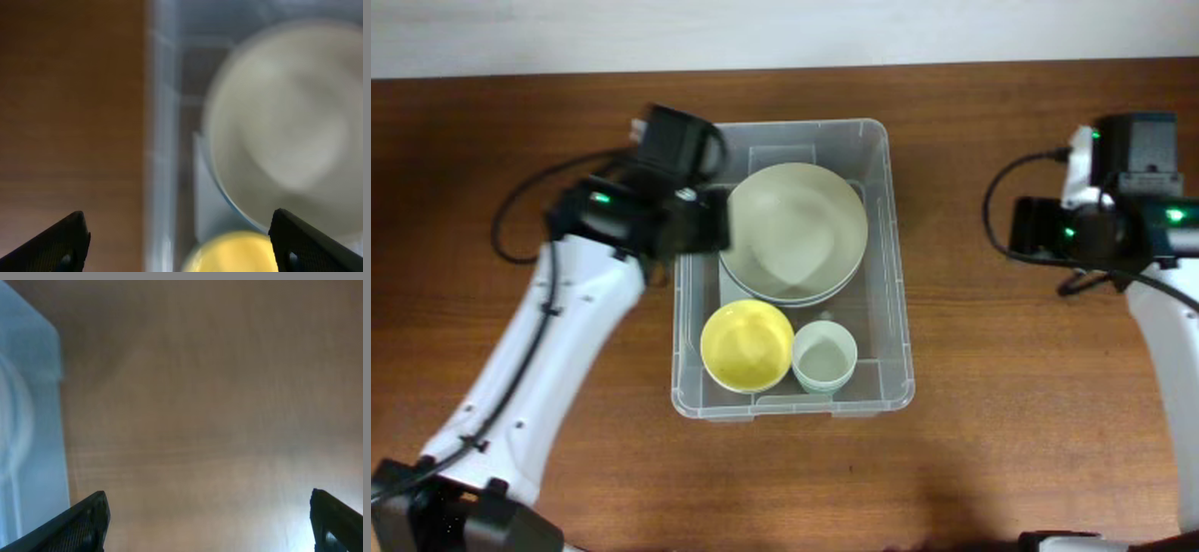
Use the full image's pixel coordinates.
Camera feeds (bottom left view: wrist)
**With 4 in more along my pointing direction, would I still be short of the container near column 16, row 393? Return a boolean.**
true

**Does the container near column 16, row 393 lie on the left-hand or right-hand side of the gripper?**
left

